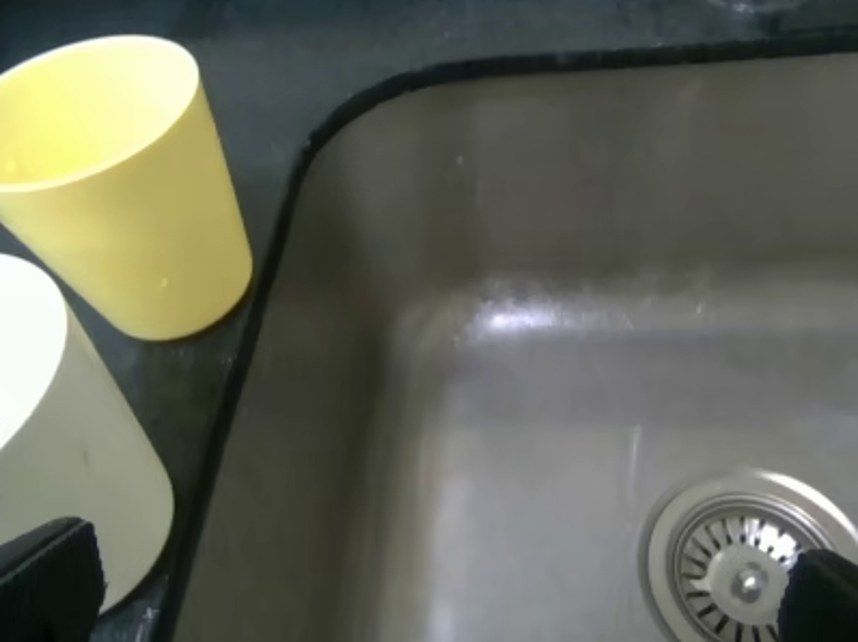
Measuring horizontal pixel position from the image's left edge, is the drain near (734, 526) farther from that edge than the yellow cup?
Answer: Yes
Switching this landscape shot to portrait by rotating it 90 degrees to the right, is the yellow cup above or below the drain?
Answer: Above
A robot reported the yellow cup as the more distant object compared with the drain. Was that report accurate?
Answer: No
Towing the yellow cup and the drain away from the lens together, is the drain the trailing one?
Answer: No
